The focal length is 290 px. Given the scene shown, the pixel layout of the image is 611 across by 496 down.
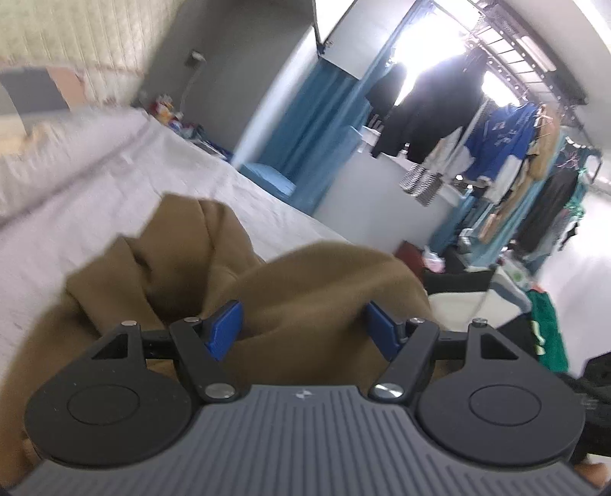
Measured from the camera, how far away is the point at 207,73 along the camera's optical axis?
123.5 cm

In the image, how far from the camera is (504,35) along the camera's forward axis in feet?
3.616

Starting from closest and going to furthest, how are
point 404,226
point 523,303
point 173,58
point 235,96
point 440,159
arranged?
point 523,303
point 173,58
point 235,96
point 440,159
point 404,226

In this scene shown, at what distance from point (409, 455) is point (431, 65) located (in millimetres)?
1577

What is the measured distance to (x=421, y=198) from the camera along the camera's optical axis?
1777 millimetres

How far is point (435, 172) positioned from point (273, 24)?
127.3cm

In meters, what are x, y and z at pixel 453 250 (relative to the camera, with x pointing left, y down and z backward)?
(-1.234, 0.084, -2.213)

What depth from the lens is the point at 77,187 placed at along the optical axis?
1.249ft

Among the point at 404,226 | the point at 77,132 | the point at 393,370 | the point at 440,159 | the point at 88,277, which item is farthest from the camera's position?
the point at 404,226

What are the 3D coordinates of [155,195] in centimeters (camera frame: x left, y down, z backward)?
(31.8, -9.2, -53.3)

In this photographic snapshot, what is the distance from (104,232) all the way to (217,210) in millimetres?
196

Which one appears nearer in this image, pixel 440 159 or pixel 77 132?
pixel 77 132

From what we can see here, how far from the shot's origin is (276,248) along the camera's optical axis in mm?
623

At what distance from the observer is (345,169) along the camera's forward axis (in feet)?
7.309

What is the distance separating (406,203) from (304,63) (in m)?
1.398

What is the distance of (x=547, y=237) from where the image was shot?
1.422m

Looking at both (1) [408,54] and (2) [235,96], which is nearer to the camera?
(2) [235,96]

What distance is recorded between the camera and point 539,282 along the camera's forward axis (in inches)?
66.33

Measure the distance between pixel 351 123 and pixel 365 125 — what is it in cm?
17.4

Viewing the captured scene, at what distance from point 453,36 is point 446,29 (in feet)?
0.303

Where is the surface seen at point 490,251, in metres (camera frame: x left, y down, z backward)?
(-1.083, 0.068, -1.462)

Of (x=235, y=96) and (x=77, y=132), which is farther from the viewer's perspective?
(x=235, y=96)

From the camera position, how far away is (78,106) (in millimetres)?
508
